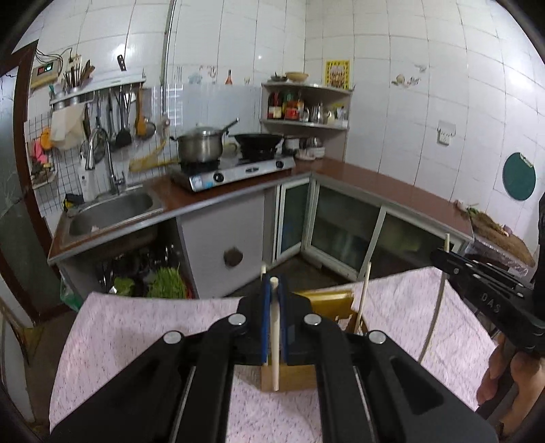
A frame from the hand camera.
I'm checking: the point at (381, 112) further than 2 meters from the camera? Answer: no
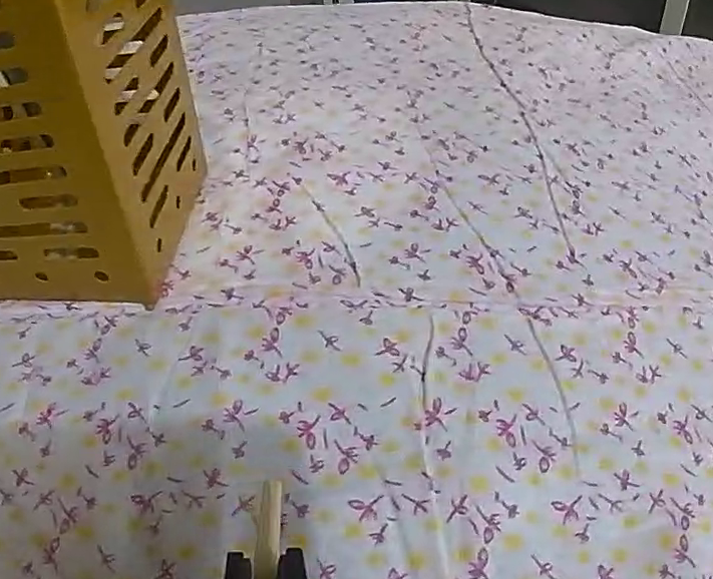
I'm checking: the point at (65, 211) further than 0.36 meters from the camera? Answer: no
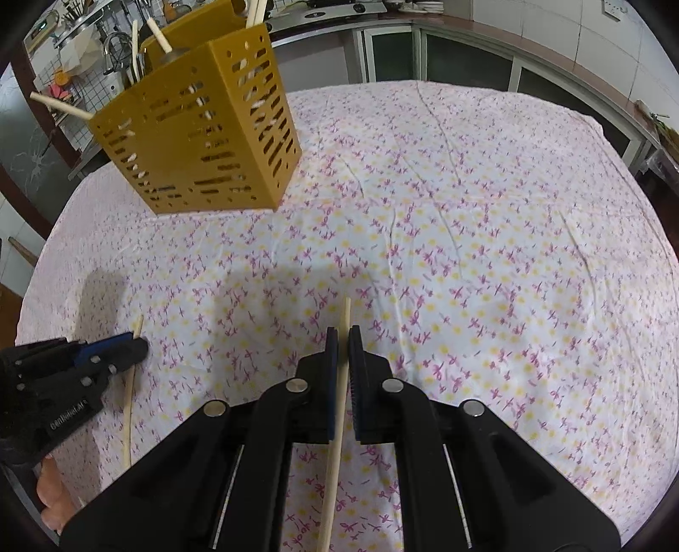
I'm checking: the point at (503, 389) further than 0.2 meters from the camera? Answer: no
